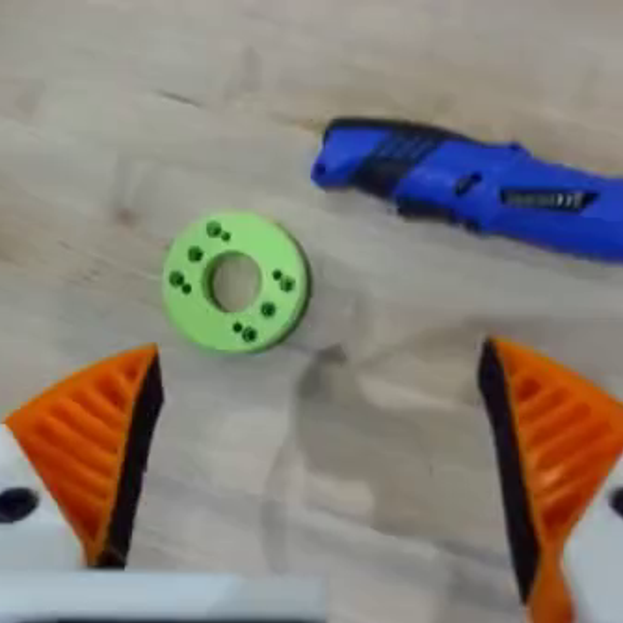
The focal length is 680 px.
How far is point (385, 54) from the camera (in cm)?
42.7
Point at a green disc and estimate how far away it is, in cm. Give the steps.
Location: (235, 285)
Edges: (162, 282), (307, 282)
Apparent size = 307 - 162 = 145 px
Actual size ≈ 8.9 cm
Distance from the camera = focal length · actual size / apparent size = 680 · 8.9 / 145 = 41.7 cm
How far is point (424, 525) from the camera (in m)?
0.408
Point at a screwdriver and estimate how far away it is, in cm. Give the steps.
Location: (491, 186)
Edges: (499, 235), (520, 148)
Apparent size = √((520 - 499)² + (235 - 148)²) = 89 px
Actual size ≈ 4.9 cm
Distance from the camera = focal length · actual size / apparent size = 680 · 4.9 / 89 = 37.4 cm
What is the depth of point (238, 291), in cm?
42.9
